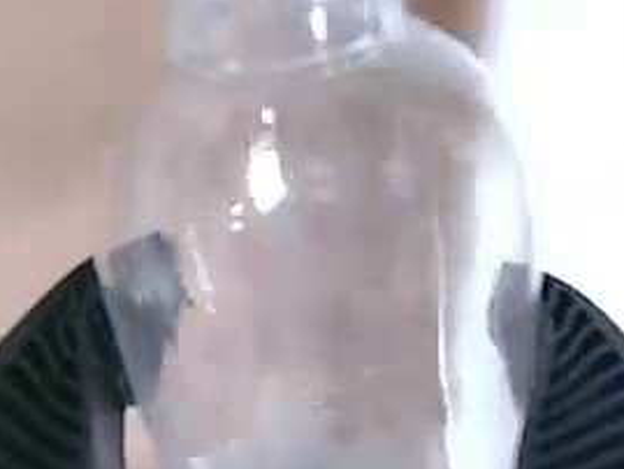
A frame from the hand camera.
how far away is point <560, 449> from the camera in this shot
A rough figure will do. Write numbers in words.
ten centimetres

how far away is point <601, 219> from the camera in this shot
A rough figure will do. Write numbers in words.
twenty-three centimetres

how far away is point <550, 231> from the camera in this shot
A rough figure will do. Write numbers in words.
twenty-three centimetres

how far away is point <91, 87> from the camera in this shot
A rough figure will do. Write numbers in words.
eighteen centimetres

how far away is point <567, 430> from the camera in this shot
A rough figure will do. Write numbers in words.
eleven centimetres

how far away is point <40, 156> from the camera in this shot
A rough figure will do. Write numbers in words.
nineteen centimetres

